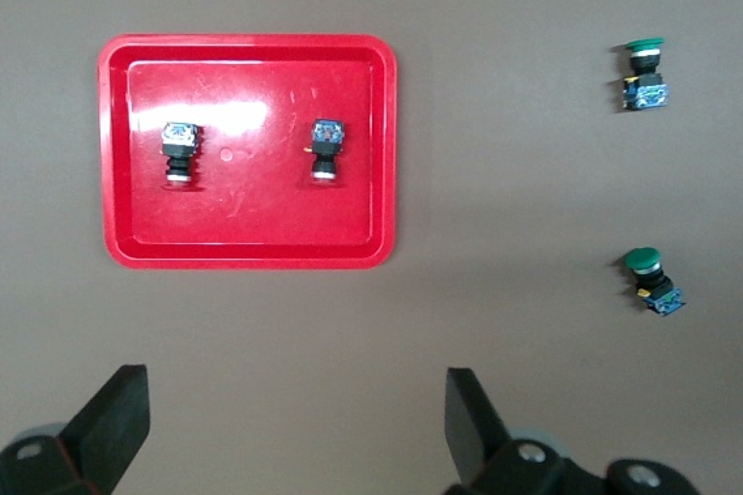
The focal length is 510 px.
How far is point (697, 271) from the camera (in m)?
0.629
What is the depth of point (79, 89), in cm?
58.8
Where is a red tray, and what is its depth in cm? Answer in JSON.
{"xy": [253, 210], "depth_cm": 60.7}
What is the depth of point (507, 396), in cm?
64.1
